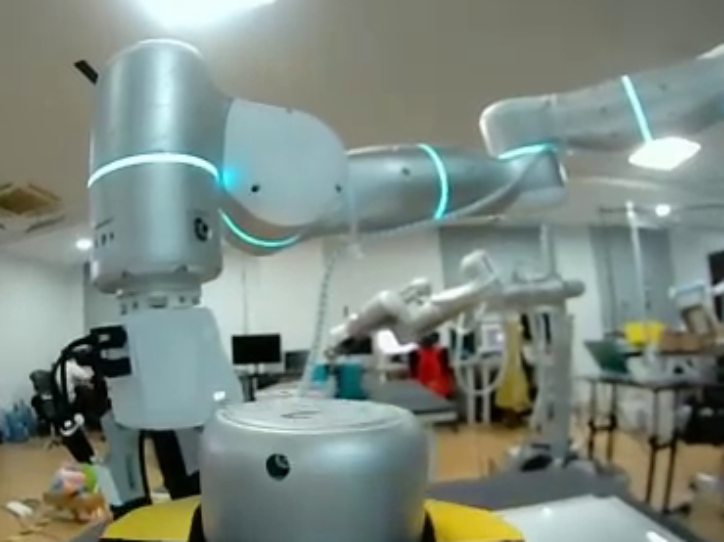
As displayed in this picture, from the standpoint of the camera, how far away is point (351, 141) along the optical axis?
131.54 inches

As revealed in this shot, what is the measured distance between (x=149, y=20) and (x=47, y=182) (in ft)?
7.26

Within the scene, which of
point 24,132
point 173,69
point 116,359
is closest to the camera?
point 116,359

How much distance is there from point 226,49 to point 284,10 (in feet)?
1.45

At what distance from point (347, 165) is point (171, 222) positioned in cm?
15.3

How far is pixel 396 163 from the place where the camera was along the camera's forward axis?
43.6 centimetres

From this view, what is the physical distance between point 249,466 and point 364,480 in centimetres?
2.2

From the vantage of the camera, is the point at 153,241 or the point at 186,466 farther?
the point at 186,466

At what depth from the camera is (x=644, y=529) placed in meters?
0.29

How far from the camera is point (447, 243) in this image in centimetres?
502.9

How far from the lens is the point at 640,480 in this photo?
186.2cm

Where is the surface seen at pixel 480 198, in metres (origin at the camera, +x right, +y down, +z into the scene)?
(0.144, -0.090, 0.486)

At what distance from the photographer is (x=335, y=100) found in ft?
9.03

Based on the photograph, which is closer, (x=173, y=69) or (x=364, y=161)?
(x=173, y=69)

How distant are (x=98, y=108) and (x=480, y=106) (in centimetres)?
307.9

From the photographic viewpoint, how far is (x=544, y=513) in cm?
38.8

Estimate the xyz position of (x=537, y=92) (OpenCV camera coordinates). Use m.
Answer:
(1.290, -1.331, 2.658)

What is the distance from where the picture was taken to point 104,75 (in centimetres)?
24.9

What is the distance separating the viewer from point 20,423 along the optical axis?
134.45 inches

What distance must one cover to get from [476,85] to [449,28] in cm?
62.6

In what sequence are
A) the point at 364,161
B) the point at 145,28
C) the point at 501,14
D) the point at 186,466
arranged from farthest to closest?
the point at 501,14 → the point at 145,28 → the point at 364,161 → the point at 186,466

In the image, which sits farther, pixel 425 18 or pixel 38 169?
pixel 38 169

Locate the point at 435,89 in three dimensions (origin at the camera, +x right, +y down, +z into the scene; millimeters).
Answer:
(525, -1273, 2667)
